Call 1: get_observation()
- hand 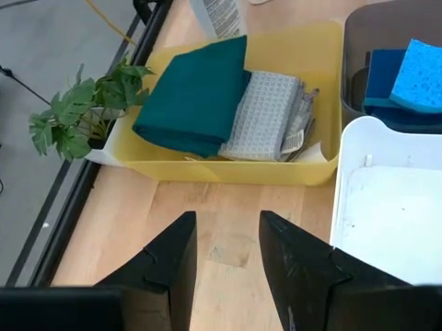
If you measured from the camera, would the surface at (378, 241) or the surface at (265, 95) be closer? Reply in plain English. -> Pretty sure it's the surface at (378, 241).
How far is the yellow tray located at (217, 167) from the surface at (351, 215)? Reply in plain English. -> About 6 inches.
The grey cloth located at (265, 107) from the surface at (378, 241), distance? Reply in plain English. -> It's about 7 inches.
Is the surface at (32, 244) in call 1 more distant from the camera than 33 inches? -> yes
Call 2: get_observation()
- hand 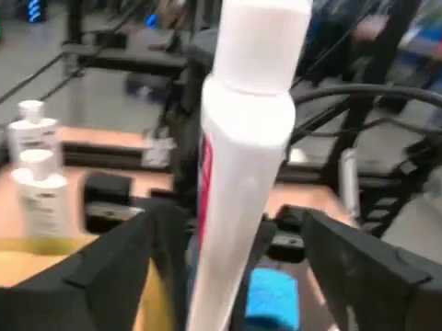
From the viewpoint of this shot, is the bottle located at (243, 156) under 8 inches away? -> yes
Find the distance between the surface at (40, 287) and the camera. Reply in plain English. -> Its depth is about 2 inches.
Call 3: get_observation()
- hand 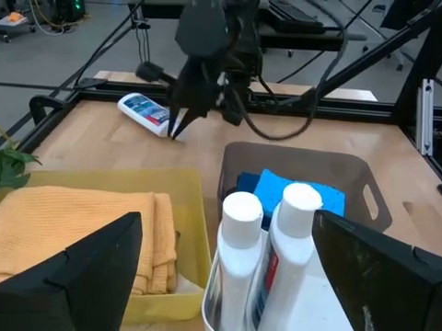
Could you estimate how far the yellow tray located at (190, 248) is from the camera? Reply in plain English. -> Somewhere near 15 inches.
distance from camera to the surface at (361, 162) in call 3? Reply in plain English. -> Close to 17 inches.
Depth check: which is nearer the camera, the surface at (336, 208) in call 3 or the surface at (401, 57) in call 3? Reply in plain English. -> The surface at (336, 208) in call 3, it seems.
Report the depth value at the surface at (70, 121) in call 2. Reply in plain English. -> About 96 inches from the camera.
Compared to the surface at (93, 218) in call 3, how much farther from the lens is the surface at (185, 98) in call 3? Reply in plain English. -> It's 5 inches farther away.
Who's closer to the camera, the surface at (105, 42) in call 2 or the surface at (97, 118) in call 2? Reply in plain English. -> The surface at (105, 42) in call 2 is nearer.
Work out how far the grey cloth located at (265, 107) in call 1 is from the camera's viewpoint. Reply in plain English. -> Depth: 13 inches.
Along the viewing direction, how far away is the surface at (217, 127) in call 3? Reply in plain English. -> 24 inches from the camera.
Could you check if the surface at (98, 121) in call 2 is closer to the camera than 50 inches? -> no
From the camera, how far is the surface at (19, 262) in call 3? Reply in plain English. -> It's roughly 10 inches from the lens.
